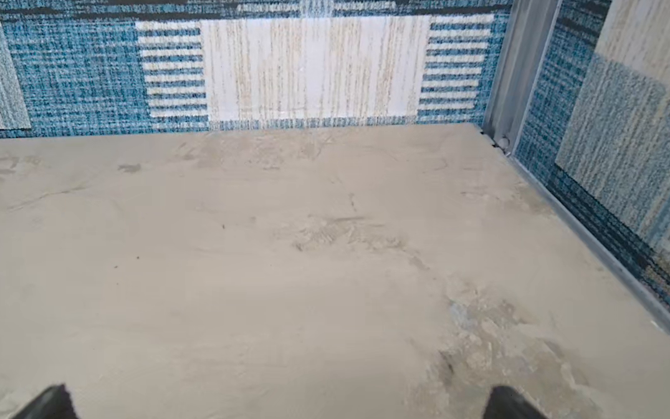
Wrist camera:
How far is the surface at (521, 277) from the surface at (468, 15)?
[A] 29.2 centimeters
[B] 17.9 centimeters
A
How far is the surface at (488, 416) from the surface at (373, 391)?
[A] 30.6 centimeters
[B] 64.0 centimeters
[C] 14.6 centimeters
C
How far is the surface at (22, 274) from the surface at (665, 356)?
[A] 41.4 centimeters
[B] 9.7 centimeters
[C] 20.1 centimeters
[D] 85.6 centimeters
A
